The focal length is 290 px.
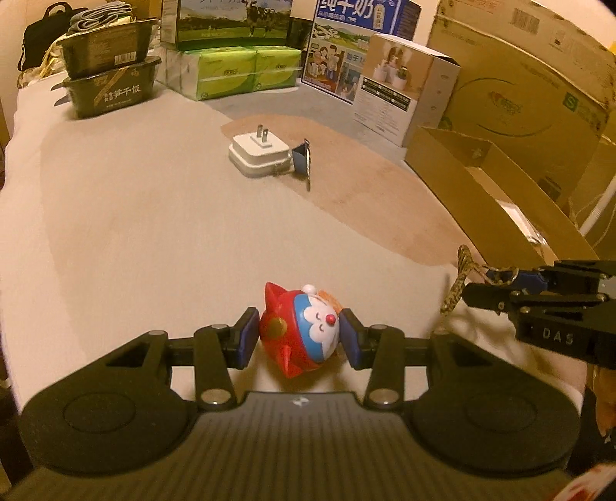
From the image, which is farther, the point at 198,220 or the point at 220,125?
the point at 220,125

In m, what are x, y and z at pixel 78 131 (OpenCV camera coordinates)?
(-0.380, -0.193, 0.353)

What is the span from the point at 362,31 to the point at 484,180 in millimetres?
395

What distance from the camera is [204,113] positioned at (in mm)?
434

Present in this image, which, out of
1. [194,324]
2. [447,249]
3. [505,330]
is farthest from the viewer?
[447,249]

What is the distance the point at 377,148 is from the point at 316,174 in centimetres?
15.8

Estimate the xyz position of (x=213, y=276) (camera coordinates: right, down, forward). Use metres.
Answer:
(-0.070, 0.026, 0.221)

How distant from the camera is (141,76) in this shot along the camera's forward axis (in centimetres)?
41.1

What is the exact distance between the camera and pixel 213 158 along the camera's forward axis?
33.8 cm

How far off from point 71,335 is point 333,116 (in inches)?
20.76

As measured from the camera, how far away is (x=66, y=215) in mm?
231

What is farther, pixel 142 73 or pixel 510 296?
pixel 142 73

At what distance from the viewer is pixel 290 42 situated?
611 mm

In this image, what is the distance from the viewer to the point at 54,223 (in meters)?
0.22

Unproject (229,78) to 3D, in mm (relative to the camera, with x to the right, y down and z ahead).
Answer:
(-137, -318, 477)

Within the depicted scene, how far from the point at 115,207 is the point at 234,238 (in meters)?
0.14

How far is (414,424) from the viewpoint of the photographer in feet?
0.16

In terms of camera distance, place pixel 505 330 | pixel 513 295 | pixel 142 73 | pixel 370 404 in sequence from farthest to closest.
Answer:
pixel 142 73 → pixel 505 330 → pixel 513 295 → pixel 370 404

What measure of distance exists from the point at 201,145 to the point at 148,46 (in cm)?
29.8

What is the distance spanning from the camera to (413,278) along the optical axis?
0.26m

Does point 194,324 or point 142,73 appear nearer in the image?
point 194,324

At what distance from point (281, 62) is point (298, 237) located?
472 millimetres

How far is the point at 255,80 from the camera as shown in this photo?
1.720 feet
